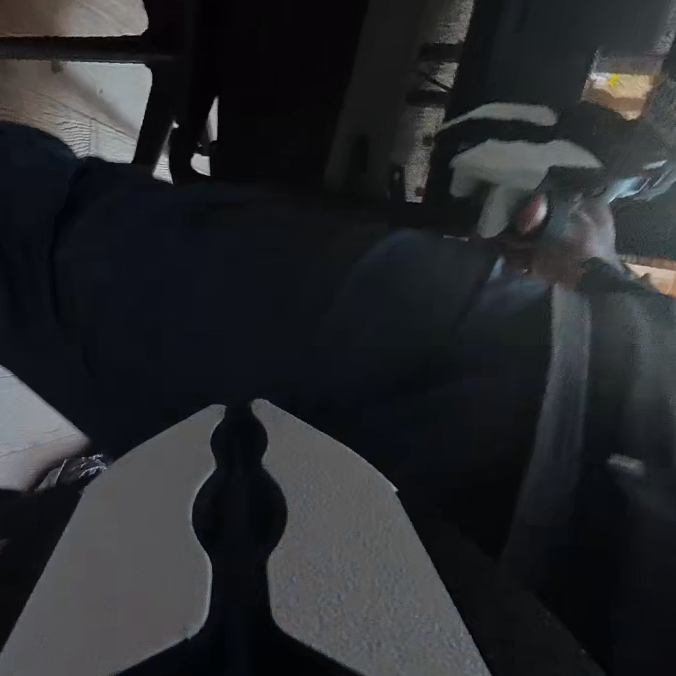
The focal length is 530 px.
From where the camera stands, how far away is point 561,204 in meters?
0.392

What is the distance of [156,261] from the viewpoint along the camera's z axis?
324 millimetres

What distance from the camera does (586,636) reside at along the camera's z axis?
0.177m

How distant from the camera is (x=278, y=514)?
3.41 inches

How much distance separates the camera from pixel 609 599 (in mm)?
182

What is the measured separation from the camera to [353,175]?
2.476ft

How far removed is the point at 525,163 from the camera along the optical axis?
36.9 cm

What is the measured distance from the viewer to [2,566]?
67 mm

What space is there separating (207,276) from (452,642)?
27.6 centimetres

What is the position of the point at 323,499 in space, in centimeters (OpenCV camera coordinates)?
(-0.3, 2.9, 9.0)

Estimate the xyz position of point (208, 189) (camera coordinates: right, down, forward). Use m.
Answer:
(-0.089, -0.092, 0.363)

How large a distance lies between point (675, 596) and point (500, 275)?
18.1 cm

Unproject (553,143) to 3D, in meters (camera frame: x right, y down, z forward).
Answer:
(0.124, -0.110, 0.387)

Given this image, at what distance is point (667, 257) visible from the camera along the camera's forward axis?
1.856 feet
